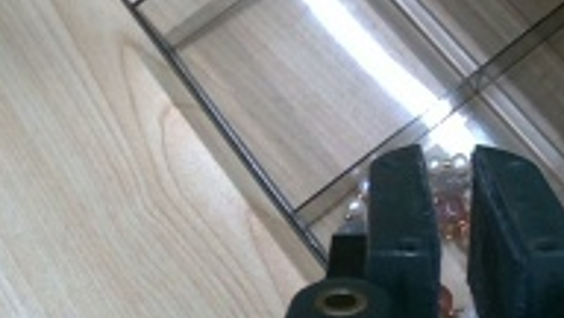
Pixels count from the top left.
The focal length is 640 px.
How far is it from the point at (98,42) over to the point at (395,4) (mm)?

The vector from the point at (98,42) to the point at (395,4) has a length of 95 millimeters.

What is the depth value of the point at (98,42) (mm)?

The point at (98,42) sits 216 millimeters from the camera.

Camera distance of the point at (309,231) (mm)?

Looking through the camera, the point at (309,231) is about 183 millimeters away.

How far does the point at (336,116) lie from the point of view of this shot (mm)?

The distance between the lens and the point at (336,116) is 193 millimeters.

